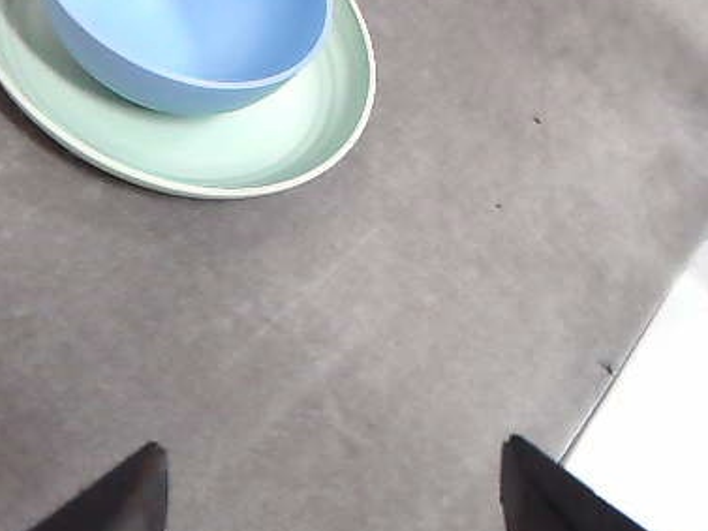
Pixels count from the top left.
Check whether the distance from the camera to the spot at 130,91 is below 16 cm.
Answer: no
Check whether the distance from the camera to the spot at 194,91 is below 20 cm.
Answer: no
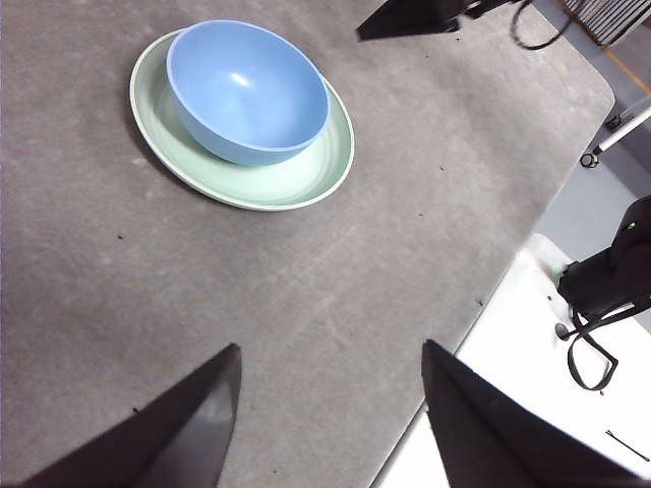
Check whether the distance from the camera to the spot at 388,428 is below 82 cm.
Answer: yes
Check whether the distance from the camera to the spot at 312,131 is below 90 cm.
Answer: yes
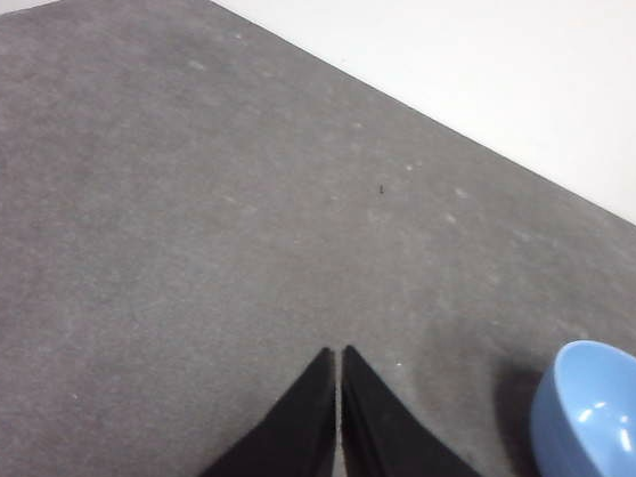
Check whether the distance from the camera to the spot at 210,340 is below 50 cm.
Answer: yes
Check whether the distance from the camera to the spot at 294,11 is below 30 cm.
Answer: no
